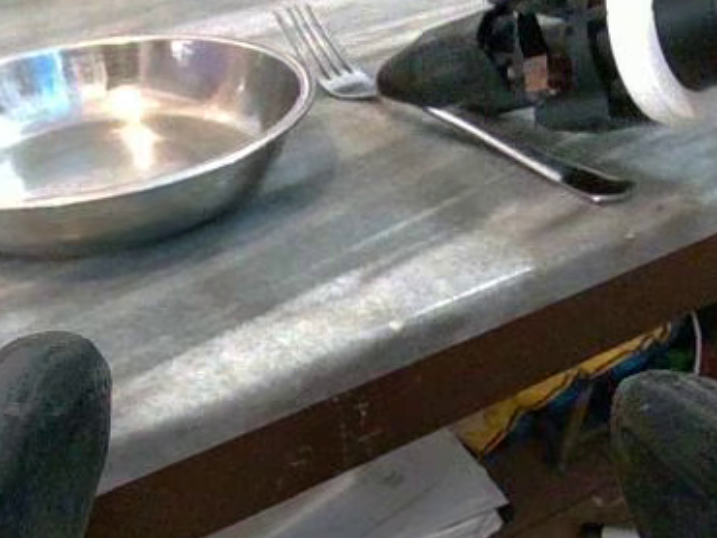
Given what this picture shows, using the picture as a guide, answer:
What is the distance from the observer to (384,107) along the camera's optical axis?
1.087 ft

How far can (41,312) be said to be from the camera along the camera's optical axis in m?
0.218

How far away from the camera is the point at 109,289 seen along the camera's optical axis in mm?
227

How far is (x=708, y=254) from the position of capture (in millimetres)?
277

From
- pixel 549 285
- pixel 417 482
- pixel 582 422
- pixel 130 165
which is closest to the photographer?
pixel 549 285

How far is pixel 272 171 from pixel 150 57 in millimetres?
82

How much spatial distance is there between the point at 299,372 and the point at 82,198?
0.261ft

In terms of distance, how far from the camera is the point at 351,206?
0.265 meters

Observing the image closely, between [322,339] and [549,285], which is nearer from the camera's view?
[322,339]

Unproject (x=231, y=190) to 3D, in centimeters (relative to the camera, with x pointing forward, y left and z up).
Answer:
(24.8, 4.0, 2.5)

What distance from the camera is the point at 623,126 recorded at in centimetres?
27.1

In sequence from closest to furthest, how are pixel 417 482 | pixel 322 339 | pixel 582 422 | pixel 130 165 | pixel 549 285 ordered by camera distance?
1. pixel 322 339
2. pixel 549 285
3. pixel 130 165
4. pixel 417 482
5. pixel 582 422

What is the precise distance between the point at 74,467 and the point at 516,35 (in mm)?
227

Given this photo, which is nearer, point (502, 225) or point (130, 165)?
point (502, 225)

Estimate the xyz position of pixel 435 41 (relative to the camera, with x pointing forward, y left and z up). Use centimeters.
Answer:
(30.2, -2.8, 8.4)

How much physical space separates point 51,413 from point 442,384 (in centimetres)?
16.9

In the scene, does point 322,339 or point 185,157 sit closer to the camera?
point 322,339

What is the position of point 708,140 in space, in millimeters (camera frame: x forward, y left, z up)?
(294, -125, 46)

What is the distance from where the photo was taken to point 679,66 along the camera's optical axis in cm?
24.1

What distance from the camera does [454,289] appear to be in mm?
225

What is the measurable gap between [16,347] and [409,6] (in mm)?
417

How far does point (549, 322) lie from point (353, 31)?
0.238 m

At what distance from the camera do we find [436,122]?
1.038ft
